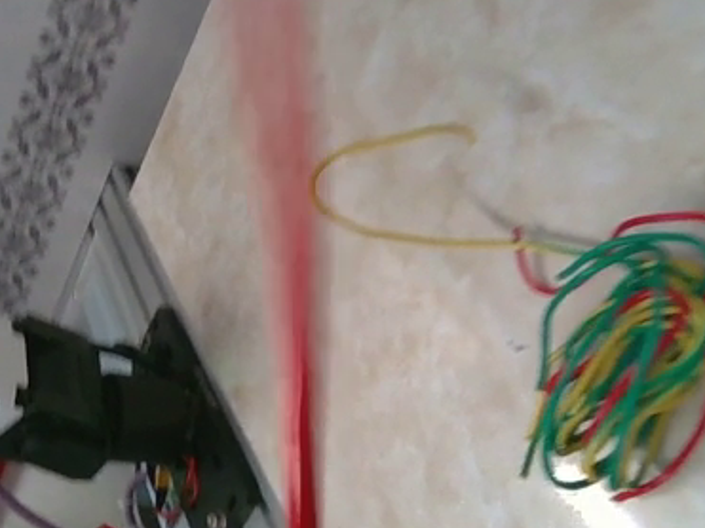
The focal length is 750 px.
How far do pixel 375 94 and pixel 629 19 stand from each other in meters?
0.15

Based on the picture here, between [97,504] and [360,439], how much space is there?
0.35 m

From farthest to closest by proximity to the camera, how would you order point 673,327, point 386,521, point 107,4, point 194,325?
point 107,4 → point 194,325 → point 386,521 → point 673,327

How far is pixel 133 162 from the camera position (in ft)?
2.44

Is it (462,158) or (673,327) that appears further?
(462,158)

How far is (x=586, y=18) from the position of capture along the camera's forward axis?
13.06 inches

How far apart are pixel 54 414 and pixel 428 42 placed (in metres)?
0.30

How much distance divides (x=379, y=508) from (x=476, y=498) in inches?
2.45

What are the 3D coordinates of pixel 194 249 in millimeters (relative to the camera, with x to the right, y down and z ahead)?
(-122, -11, 570)

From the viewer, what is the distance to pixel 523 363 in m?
0.32

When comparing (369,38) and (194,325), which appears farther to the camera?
(194,325)

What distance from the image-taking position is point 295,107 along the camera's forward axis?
0.49 metres

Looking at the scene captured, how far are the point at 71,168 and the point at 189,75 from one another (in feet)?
0.56

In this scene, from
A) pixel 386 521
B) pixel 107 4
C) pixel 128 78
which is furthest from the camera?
pixel 128 78

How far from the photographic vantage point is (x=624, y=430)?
24.3 centimetres

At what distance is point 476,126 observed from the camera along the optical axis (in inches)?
14.53

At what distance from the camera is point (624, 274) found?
29.5 cm

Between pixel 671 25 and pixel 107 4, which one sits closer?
pixel 671 25

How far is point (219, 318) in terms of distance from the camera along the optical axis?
52.3cm

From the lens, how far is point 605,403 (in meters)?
0.25

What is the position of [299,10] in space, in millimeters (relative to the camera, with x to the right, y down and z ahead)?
(-37, -171, 514)

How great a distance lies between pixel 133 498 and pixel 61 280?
0.31m

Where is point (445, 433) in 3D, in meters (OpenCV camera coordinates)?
(0.043, 0.079, 0.347)
